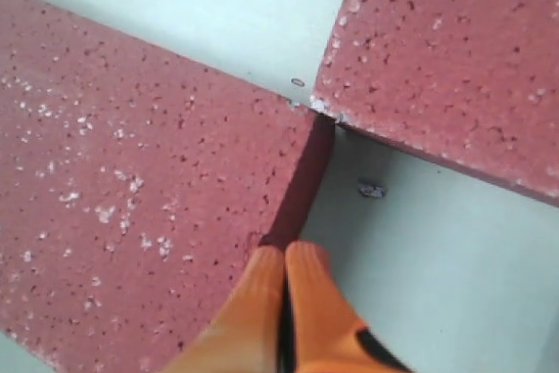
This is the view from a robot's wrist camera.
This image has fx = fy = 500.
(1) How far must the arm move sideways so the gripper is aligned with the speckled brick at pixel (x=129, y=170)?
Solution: Left: 0.054 m.
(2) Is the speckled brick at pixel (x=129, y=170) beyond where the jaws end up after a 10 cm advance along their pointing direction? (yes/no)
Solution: No.
